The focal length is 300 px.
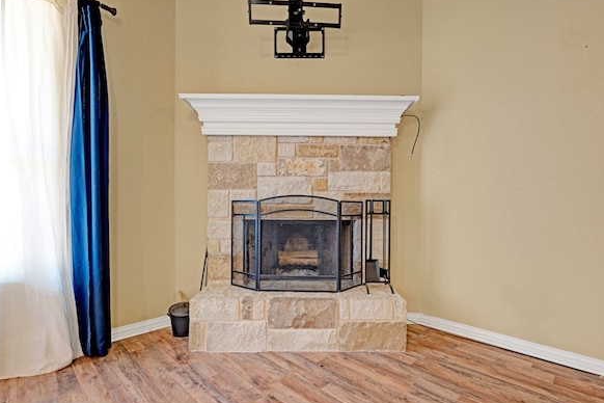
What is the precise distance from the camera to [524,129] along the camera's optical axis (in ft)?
6.71

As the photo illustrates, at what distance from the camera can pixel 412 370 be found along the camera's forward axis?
180cm

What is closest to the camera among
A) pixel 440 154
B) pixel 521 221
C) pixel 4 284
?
pixel 4 284

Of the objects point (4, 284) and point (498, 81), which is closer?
point (4, 284)

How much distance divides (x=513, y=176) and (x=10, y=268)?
318 centimetres

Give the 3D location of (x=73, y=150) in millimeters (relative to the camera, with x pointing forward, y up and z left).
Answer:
(1928, 321, 1435)

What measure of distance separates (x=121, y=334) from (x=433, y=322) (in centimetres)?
241

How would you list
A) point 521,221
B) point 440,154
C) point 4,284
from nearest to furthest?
point 4,284
point 521,221
point 440,154

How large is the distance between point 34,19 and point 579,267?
11.8ft

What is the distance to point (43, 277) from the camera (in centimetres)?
180

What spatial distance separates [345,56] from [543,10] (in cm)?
134

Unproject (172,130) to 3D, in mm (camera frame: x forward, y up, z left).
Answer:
(2517, 584, 1062)

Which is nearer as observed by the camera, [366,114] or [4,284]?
[4,284]

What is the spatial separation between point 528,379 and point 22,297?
117 inches

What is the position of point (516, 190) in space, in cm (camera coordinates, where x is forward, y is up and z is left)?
(207, 8, -149)

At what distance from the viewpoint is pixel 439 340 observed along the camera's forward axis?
2.21 m

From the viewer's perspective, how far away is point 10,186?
5.66ft

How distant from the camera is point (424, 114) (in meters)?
2.50

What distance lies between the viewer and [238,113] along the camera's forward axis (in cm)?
229

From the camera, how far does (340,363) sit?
6.19ft

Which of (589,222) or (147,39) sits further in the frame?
(147,39)

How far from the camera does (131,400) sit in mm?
1545

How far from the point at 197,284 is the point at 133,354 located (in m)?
0.66
